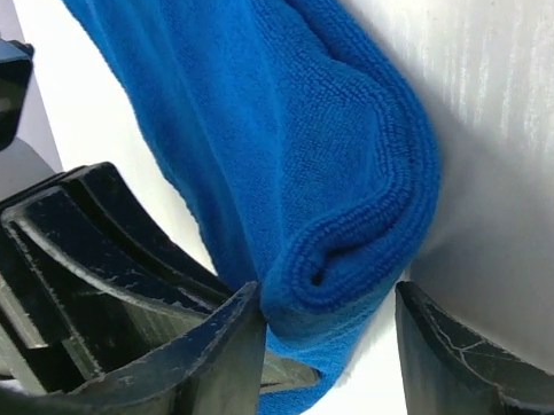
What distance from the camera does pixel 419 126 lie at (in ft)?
0.393

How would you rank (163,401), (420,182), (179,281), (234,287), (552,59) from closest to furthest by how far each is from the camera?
(163,401) → (552,59) → (420,182) → (179,281) → (234,287)

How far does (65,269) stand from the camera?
189mm

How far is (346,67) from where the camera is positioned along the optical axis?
130 millimetres

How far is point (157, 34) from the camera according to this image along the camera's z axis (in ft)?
0.732

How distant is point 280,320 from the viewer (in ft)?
0.423

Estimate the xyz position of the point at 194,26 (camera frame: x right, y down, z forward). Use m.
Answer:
(-0.029, -0.065, 0.186)

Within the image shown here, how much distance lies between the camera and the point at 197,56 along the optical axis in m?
0.189

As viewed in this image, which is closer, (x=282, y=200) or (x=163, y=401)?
(x=163, y=401)

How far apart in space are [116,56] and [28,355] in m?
0.148

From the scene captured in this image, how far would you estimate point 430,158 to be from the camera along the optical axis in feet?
0.387

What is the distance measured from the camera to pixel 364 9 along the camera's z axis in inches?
5.23

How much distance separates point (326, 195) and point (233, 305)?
0.139 ft

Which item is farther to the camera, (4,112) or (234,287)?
(234,287)

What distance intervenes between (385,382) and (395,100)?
104 mm

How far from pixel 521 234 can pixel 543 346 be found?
0.028m

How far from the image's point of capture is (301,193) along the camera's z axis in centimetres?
14.8

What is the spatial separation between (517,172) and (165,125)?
0.574 ft

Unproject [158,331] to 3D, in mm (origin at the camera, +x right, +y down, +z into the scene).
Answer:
(-45, 48, 196)

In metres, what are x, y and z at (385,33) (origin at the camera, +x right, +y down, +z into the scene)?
(0.029, -0.045, 0.128)

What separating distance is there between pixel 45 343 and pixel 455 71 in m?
0.162

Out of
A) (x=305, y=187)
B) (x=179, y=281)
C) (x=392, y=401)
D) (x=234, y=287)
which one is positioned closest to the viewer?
(x=305, y=187)
